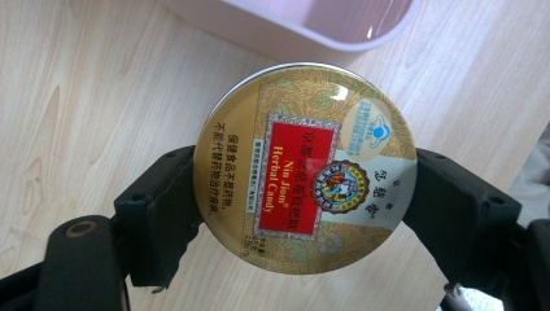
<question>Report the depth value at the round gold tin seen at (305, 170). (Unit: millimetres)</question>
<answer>Roughly 85 millimetres</answer>
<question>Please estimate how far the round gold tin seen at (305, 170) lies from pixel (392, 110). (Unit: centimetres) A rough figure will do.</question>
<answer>Roughly 3 centimetres</answer>
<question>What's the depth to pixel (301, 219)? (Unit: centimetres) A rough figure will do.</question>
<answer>Roughly 9 centimetres</answer>
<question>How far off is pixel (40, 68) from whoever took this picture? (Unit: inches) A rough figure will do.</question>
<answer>Roughly 10 inches</answer>
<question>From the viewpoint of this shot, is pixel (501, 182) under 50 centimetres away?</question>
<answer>Yes</answer>
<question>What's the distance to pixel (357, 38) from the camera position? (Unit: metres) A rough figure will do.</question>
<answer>Roughly 0.23 metres</answer>
